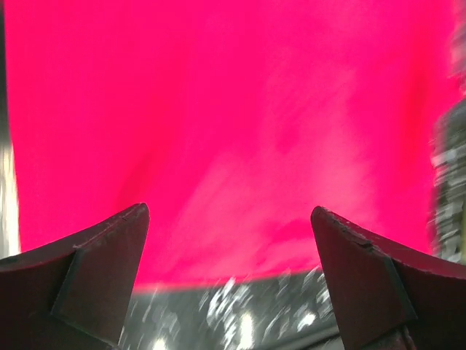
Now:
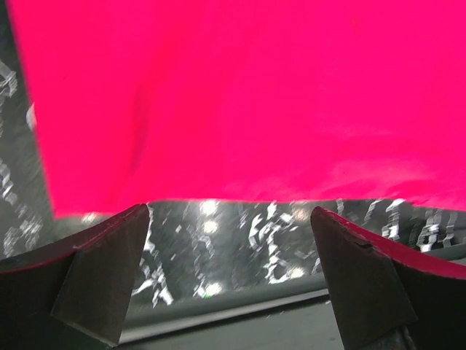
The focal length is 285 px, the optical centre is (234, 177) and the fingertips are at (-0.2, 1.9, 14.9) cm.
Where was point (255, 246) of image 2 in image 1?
[212, 325]
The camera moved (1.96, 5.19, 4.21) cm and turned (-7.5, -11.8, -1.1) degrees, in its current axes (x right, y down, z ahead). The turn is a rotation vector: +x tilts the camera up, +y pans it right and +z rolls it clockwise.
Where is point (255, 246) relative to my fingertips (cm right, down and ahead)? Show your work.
In image 1: (212, 325)
Lens distortion: small
With the camera's turn undone = (212, 325) rotated by (7.5, 11.8, 1.1) degrees = (268, 281)
Parallax in y = 281 - 246 = 35 px
Pixels from centre = 281 - 177 = 104 px
Depth = (focal length * move down - pixels from centre * move ahead) / parallax = (285 * 5.19 - 104 * 4.21) / 35 = (1479.15 - 437.84) / 35 = 1041.31 / 35 = 29.8 cm
Right of the camera = (x - centre x) * depth / focal length = (255 - 234) * 29.8 / 285 = 2.2 cm
Down from the camera = (y - centre y) * depth / focal length = (246 - 177) * 29.8 / 285 = 7.2 cm
Offset = (right, down, depth) - fingertips = (2.2, 7.2, 29.8) - (-0.2, 1.9, 14.9) = (2.4, 5.3, 14.9) cm
Would closing now pinch that exact spot? no
